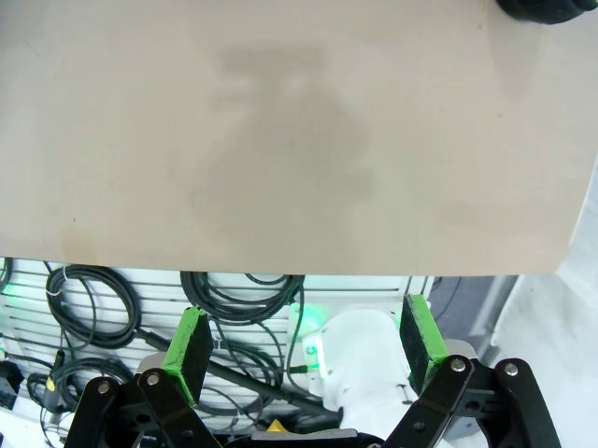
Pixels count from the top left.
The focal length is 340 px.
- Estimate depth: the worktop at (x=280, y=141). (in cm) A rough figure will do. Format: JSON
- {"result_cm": 27}
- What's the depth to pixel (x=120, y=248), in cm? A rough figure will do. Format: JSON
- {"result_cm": 30}
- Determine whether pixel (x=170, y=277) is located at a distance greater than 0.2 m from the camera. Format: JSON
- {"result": true}
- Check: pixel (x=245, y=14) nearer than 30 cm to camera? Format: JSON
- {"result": true}
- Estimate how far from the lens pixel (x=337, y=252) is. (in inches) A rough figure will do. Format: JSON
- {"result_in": 13}
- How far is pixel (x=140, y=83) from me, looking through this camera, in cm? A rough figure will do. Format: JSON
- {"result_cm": 24}
